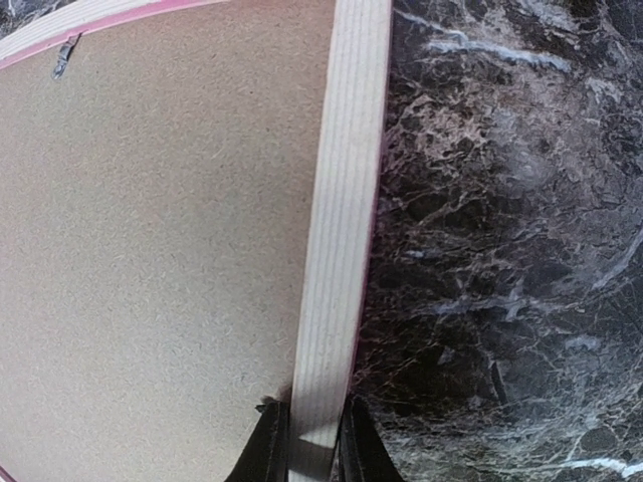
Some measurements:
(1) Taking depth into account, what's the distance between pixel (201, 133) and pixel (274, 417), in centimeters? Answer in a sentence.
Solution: As the crow flies, pixel (201, 133) to pixel (274, 417) is 8.4 cm.
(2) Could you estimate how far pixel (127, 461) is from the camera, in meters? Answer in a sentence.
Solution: From the lens, pixel (127, 461) is about 0.117 m away.
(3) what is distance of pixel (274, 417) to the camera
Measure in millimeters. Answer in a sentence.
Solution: Pixel (274, 417) is at a depth of 80 mm.
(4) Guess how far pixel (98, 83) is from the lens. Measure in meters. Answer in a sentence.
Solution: From the viewpoint of this photo, pixel (98, 83) is 0.104 m away.
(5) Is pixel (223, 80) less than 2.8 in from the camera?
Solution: no
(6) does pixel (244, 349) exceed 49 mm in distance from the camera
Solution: yes
